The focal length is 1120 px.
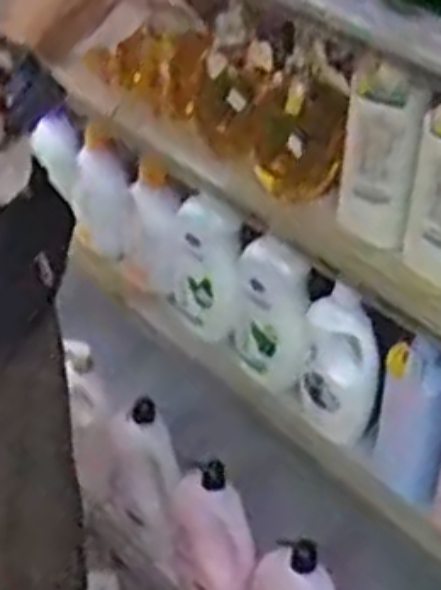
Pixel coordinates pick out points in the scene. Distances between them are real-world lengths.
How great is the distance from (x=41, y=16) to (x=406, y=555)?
798 mm

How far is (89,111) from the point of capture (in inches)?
64.02

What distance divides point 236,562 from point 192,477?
5.97 inches

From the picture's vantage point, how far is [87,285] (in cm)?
173.9

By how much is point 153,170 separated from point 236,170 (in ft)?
0.766

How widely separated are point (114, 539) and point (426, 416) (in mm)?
740

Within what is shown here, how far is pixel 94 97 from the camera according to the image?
1.603 m

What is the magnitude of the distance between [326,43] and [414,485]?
0.524 m

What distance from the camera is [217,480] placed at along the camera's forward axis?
159.5 centimetres

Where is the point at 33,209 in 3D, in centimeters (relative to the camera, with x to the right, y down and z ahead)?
(-19.9, -9.1, 117.5)

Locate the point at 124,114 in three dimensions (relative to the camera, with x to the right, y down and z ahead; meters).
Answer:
(-0.136, -0.256, 1.579)

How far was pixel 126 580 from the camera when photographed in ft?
5.885

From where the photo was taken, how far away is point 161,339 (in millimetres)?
1672

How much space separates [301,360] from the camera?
56.78 inches

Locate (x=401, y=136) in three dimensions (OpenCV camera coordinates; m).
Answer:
(0.183, -0.162, 1.155)

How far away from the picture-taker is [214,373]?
1599 mm

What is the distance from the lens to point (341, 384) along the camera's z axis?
4.594ft

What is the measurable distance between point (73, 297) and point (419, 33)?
87.3 centimetres
